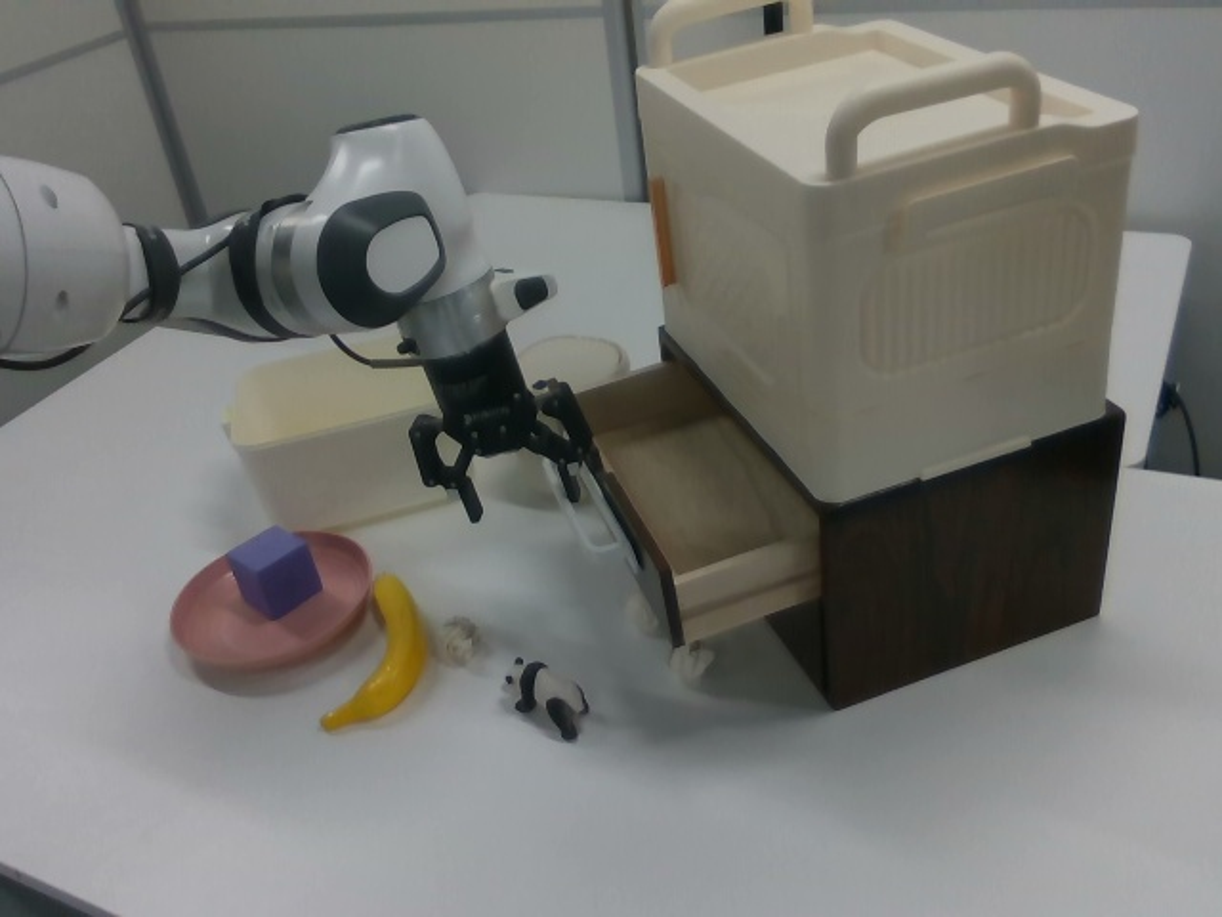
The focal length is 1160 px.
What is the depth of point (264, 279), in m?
0.810
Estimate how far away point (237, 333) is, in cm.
87.4
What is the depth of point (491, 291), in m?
0.907
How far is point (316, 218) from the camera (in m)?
0.790
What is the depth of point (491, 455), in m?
0.985
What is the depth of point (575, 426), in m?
0.957
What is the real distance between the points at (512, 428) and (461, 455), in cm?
5.5
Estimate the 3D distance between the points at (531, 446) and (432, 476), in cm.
9.7
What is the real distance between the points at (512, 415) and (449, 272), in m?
0.139
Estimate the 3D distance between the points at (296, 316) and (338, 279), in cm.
5.4
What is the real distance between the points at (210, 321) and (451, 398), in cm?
19.0
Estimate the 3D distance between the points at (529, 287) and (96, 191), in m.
0.366
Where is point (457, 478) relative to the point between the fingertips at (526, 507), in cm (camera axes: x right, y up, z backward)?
-5.7, 2.5, 2.2
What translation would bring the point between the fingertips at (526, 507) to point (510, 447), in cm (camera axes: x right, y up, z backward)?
-1.0, 5.2, 4.2
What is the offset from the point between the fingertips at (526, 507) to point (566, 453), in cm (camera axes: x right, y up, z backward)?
3.7, 4.7, 4.0
